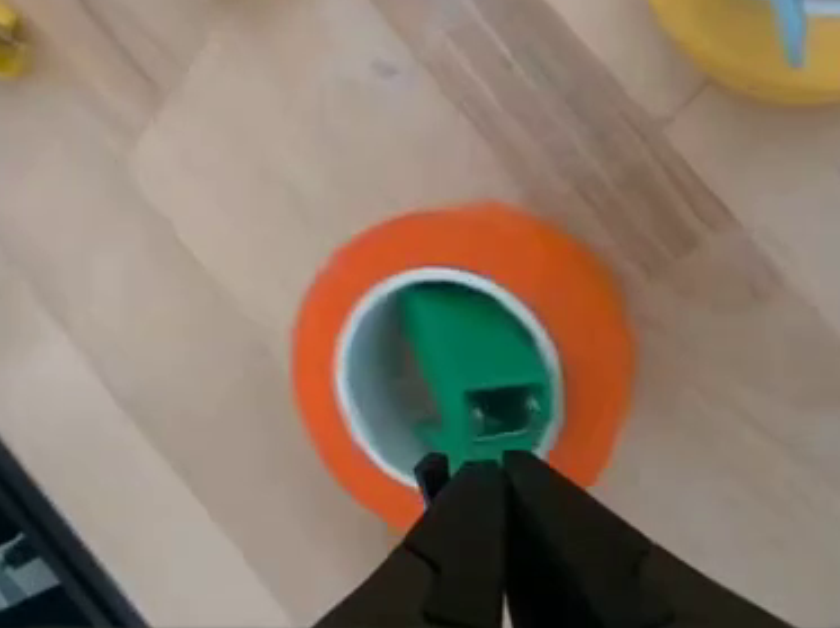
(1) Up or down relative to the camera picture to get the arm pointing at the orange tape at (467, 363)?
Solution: up
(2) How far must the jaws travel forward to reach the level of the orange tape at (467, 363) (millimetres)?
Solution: 8
